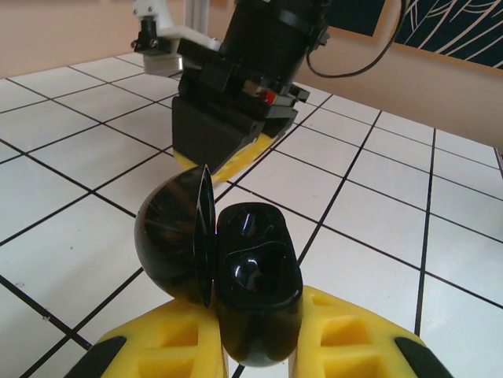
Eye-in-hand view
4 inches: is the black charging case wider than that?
no

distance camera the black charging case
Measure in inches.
approx. 3.0 inches

